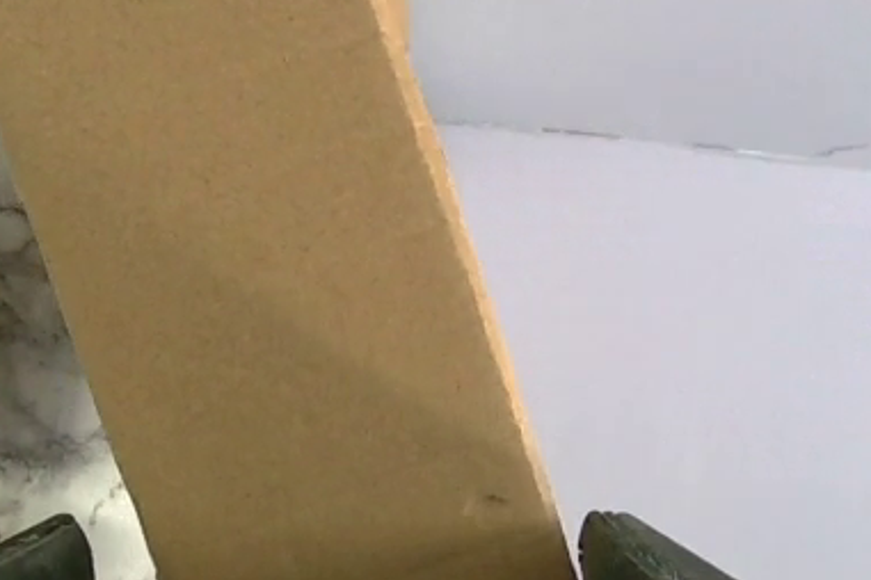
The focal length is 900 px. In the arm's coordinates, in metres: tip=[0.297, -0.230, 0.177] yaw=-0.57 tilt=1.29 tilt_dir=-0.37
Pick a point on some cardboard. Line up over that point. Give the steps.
Cardboard: pixel (188, 42)
Spot straight below the gripper: left of the picture
Offset right in the picture ≈ 0.026 m
Offset up in the picture ≈ 0.068 m
Picture right, in the arm's axes = (cos(yaw), sin(yaw)) = (cos(-0.57), sin(-0.57)) = (0.842, -0.540)
Picture up, in the arm's axes = (-sin(yaw), cos(yaw)) = (0.540, 0.842)
Move = offset right · picture right + offset up · picture up = 0.026 · (0.842, -0.540) + 0.068 · (0.540, 0.842) = (0.059, 0.043) m
New position = tip + move = (0.297, -0.230) + (0.059, 0.043) = (0.356, -0.187) m
Distance to move = √(0.059² + 0.043²) = 0.073 m
Already lined up (within 0.02 m)? 0.073 ≥ 0.02, so no
